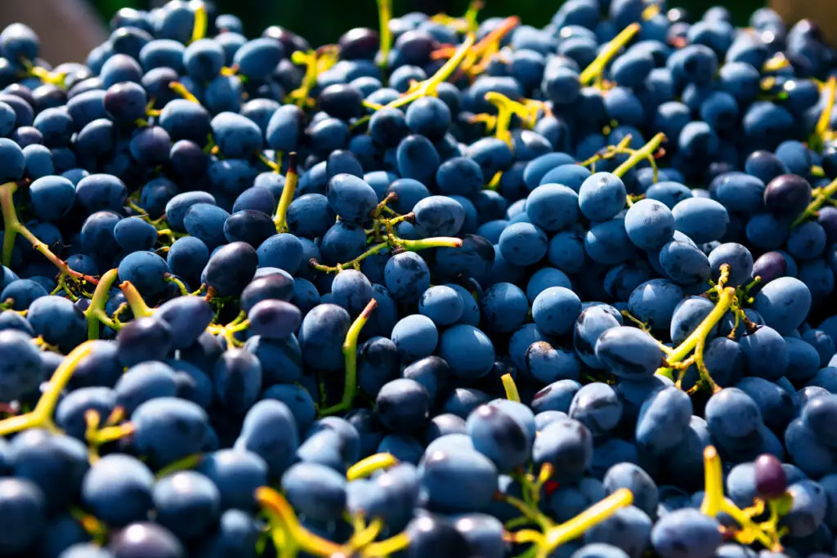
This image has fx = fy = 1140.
Input: Compare the depth of the yellow stem at (608, 54) and the branched stem at (351, 360). Which is farther?
[A] the branched stem
[B] the yellow stem
Output: B
Input: Teleop here, how wide is the blue grape at (458, 479) so I can set the jaws in millimetres?
Output: 13mm.
Input: Estimate the grape stem at (387, 245)'s real width, not how big it looks in the image. Report lengths in millimetres.
Output: 3mm.
Input: How wide does the hand have to open to take the branched stem at (351, 360) in millimetres?
Output: 3mm.
